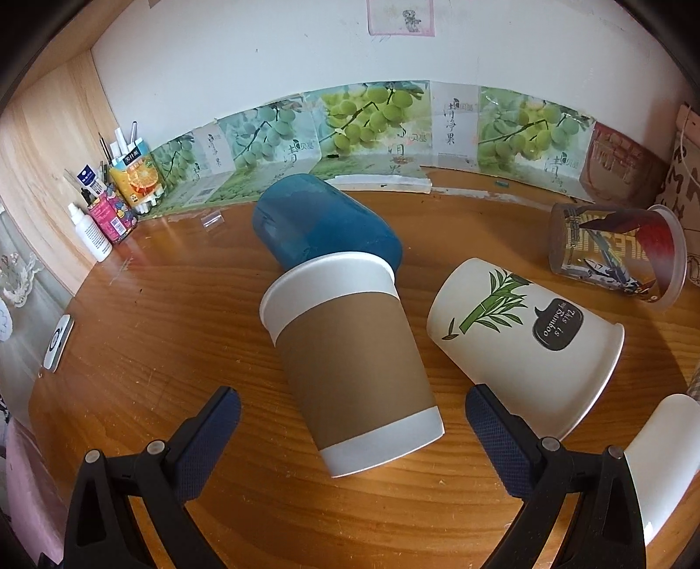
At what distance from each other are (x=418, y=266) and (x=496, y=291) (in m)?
0.09

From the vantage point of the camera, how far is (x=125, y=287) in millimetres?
255

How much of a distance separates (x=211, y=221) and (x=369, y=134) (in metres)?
0.23

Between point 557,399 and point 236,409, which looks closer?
point 557,399

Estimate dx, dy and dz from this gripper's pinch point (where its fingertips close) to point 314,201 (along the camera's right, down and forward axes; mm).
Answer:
(-26, -104, 29)

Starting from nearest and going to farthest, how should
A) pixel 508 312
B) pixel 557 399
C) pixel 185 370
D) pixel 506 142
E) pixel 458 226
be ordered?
pixel 557 399
pixel 508 312
pixel 185 370
pixel 458 226
pixel 506 142

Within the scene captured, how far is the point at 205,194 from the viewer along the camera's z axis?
0.35 meters

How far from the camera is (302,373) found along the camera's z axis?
0.337ft

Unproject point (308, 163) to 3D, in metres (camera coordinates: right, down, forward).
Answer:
(-0.063, -0.202, 0.330)

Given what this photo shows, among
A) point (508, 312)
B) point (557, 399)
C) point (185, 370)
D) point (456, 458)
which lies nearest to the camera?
point (557, 399)

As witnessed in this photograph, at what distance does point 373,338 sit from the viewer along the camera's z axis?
0.10 m

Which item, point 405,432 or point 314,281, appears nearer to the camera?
point 405,432

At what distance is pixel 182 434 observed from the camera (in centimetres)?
7.0

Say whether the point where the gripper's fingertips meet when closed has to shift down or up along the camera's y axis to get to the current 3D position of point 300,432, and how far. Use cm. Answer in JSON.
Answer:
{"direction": "down", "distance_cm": 3.2}

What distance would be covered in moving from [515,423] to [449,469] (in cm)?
5.9

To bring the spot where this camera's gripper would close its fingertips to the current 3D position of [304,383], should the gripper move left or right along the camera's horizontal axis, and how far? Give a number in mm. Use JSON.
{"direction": "left", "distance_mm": 21}

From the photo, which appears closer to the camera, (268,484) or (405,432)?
(405,432)

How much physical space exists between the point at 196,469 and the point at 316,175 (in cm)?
32.2

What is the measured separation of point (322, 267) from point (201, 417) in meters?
0.08

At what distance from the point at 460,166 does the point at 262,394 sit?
31.2 cm

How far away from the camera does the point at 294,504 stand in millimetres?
113

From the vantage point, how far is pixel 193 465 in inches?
2.56

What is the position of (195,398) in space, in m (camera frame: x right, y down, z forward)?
(-0.110, 0.062, 0.156)

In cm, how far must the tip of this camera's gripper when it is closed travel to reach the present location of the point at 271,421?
5.8

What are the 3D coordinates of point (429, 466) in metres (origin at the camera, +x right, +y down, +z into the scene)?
(0.038, 0.079, 0.116)

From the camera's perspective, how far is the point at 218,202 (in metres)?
0.31

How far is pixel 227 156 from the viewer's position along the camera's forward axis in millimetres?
356
